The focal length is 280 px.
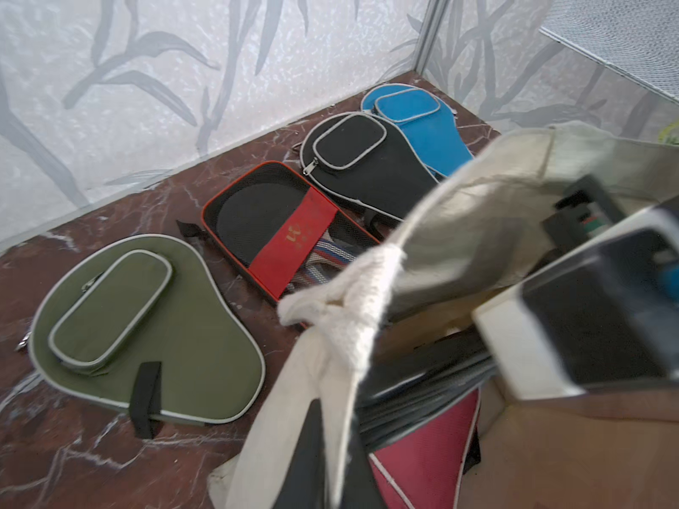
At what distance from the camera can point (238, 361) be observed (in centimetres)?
33.4

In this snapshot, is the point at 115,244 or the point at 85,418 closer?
the point at 85,418

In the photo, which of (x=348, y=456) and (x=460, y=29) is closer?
(x=348, y=456)

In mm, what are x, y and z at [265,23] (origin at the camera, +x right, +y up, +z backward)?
(-122, 352, -458)

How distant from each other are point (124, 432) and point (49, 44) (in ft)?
1.356

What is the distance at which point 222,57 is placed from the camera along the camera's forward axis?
44.4cm

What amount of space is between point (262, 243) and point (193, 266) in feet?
0.315

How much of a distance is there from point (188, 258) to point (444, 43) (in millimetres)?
761

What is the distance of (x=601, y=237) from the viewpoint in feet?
0.255

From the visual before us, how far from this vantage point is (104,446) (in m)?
0.293

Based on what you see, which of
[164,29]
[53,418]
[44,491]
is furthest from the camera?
[164,29]

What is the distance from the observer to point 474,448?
322 millimetres

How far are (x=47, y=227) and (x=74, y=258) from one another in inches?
2.83

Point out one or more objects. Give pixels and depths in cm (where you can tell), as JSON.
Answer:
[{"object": "black case", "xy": [369, 172], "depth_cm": 49.3}, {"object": "red-edged mesh case", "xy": [277, 229]}, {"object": "olive case", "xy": [171, 335], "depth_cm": 34.1}, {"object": "blue case", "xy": [426, 127], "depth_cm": 57.7}]

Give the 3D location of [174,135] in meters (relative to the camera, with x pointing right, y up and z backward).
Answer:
(-0.279, 0.188, -0.471)

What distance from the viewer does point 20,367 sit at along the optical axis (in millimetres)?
315

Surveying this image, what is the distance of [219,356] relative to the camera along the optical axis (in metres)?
0.335

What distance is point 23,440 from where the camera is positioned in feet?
0.937
